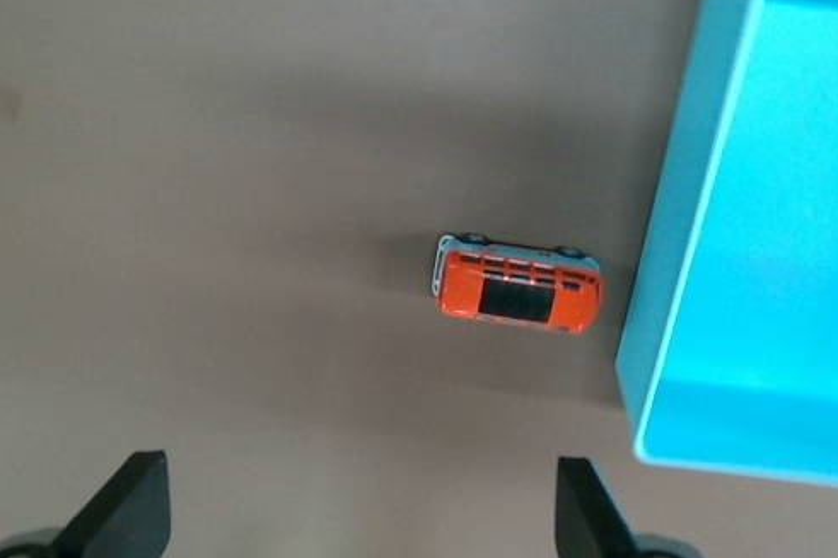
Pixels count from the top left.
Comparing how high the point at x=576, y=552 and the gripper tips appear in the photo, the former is lower.
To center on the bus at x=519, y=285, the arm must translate right.
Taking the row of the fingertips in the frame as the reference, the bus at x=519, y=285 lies above it.
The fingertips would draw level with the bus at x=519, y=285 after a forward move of 290 mm.
